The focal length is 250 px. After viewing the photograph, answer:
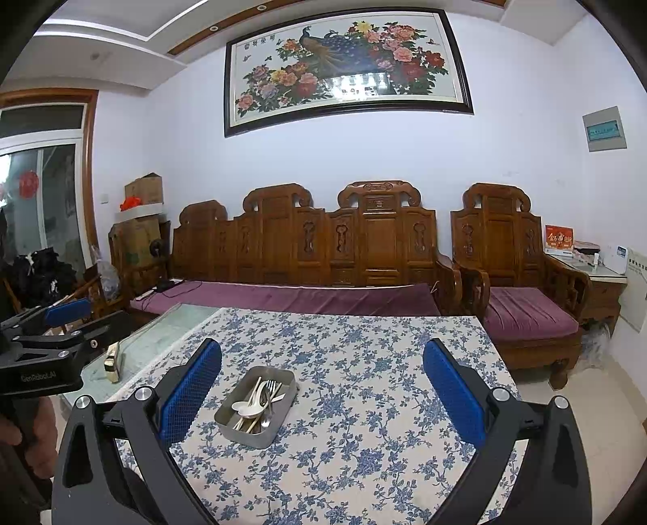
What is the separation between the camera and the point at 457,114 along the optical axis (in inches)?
46.96

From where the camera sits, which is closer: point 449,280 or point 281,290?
point 449,280

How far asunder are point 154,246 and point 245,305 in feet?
3.47

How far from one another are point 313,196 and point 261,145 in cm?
56.1

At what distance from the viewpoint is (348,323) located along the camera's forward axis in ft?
2.88

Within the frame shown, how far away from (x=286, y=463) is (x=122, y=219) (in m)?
2.29

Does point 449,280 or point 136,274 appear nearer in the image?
point 449,280

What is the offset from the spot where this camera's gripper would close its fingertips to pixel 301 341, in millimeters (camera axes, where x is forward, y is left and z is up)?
(650, 67, -186)

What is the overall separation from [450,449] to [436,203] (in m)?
1.40

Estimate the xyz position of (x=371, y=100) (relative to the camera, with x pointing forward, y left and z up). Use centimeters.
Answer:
(131.4, -31.7, 111.4)

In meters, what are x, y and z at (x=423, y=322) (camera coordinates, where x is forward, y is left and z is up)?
(0.825, -0.363, -0.177)

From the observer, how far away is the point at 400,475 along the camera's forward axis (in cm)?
31.0

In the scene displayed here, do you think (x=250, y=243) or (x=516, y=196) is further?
(x=250, y=243)

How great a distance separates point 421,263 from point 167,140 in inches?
95.70

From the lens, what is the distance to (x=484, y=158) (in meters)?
1.23

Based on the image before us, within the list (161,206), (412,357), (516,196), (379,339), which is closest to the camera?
(412,357)

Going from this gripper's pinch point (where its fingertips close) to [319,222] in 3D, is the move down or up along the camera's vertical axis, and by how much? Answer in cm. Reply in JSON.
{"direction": "up", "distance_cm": 36.2}

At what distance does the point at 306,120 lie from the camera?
1469mm

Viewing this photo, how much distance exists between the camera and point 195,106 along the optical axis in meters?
1.62

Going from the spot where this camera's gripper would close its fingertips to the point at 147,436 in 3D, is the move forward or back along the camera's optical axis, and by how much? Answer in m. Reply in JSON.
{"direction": "back", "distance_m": 0.084}

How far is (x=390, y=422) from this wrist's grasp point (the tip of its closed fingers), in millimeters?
440

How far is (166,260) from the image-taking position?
1.88 meters

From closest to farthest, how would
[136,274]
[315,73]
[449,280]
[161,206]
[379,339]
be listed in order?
[379,339]
[449,280]
[315,73]
[136,274]
[161,206]

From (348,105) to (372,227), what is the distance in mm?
841

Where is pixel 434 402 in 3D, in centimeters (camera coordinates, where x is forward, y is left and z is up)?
(47.0, -25.4, -29.5)

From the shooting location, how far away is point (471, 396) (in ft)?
0.22

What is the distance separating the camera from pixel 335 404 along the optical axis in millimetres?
510
